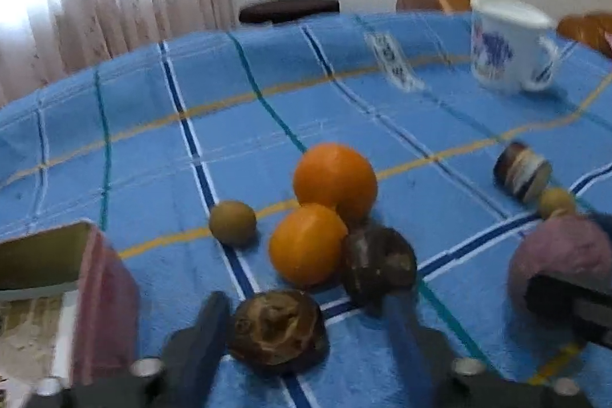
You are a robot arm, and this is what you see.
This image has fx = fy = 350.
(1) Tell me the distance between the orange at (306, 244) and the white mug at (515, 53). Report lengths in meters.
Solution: About 0.323 meters.
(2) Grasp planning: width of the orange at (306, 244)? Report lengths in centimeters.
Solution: About 3.4 centimeters.
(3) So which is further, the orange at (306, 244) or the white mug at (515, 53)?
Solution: The white mug.
